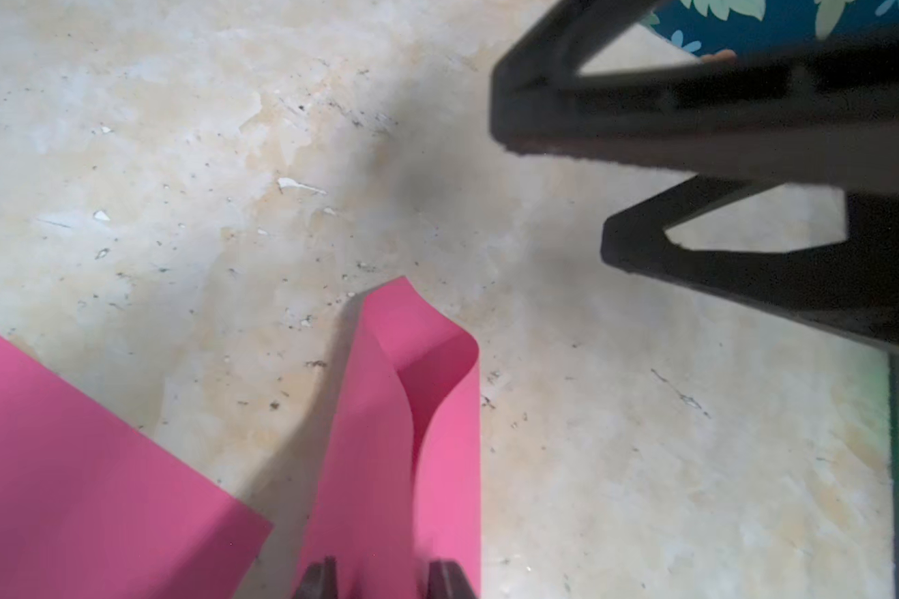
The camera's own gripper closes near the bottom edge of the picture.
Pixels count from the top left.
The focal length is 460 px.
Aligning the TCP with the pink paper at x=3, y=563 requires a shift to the left.
